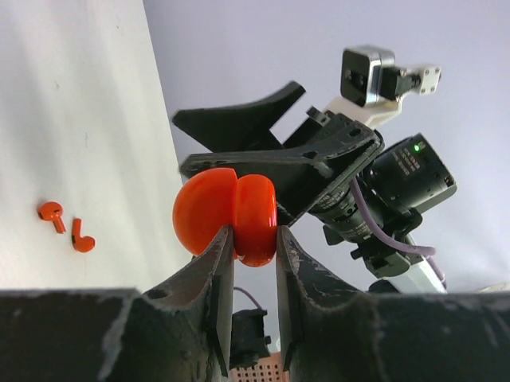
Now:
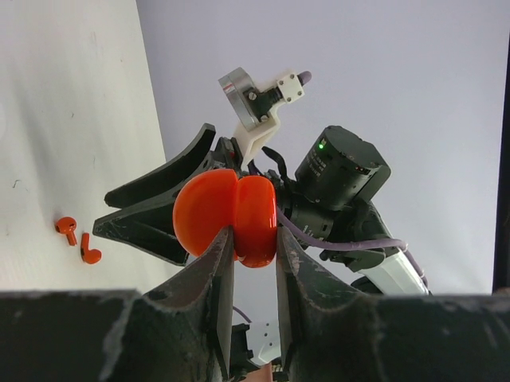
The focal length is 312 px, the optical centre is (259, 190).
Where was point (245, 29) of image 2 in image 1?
out of view
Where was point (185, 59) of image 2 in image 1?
[189, 26]
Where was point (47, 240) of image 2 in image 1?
[29, 228]
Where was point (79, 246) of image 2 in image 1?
[69, 233]
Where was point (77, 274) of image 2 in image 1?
[68, 265]
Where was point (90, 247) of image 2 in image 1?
[82, 234]
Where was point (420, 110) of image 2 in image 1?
[446, 79]
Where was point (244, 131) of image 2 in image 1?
moved
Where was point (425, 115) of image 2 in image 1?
[452, 85]
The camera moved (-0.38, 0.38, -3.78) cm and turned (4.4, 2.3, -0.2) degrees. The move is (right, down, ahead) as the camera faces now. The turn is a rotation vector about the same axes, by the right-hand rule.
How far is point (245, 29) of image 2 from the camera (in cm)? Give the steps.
Same point in image 1: out of view, so can't triangulate
Estimated depth ≈ 74.6 cm
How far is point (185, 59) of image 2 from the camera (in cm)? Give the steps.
Same point in image 1: (189, 26)
Lens distortion: small
Without the rotation = (189, 26) rotated by (-4.4, -2.3, 0.2) degrees = (179, 54)
Shift in x = 179 - 185 = -6 px, too small to triangulate
Estimated depth ≈ 74.9 cm
